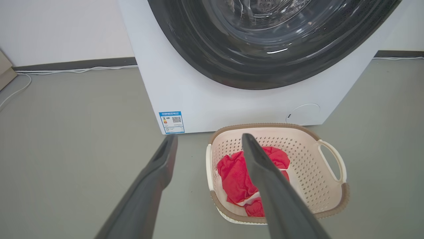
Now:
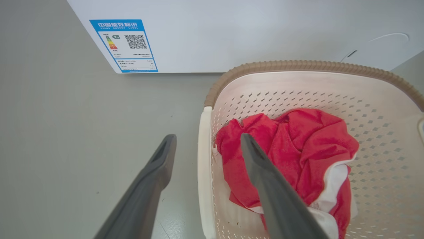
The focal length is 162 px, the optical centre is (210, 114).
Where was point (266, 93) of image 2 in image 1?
[239, 139]
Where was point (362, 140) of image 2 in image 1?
[299, 161]
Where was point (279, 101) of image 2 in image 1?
hidden
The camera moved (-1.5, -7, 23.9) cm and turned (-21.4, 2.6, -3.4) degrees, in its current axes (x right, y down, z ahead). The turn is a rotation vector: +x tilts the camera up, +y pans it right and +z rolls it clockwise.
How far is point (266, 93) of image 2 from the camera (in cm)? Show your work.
Same point in image 1: (239, 139)
Lens distortion: small
With the camera's turn undone = (239, 139) rotated by (21.4, -2.6, 3.4) degrees = (232, 79)
Disparity in x = 232 - 266 = -34 px
Pixels from centre = 232 - 210 = 22 px
Depth = (focal length × move right - pixels from centre × move ahead) / disparity = (162 × (-1.5) - 22 × 23.9) / (-34) = (-243 - 525.8) / (-34) = -768.8 / (-34) = 22.6 cm
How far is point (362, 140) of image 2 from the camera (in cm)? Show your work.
Same point in image 1: (299, 161)
Lens distortion: too large to triangulate
Estimated depth ≈ 24.8 cm
